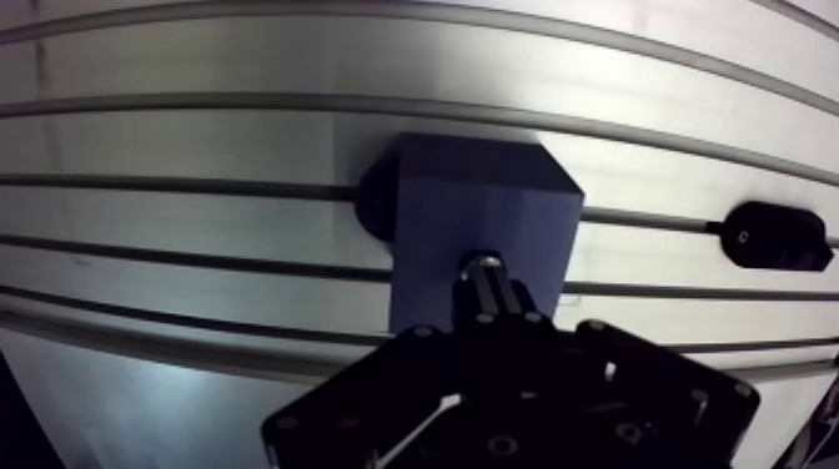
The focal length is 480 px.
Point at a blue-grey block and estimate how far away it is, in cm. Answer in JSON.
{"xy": [491, 196], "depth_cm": 18.1}
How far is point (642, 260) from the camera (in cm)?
27.3
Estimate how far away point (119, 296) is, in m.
0.295
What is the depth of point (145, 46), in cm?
21.8
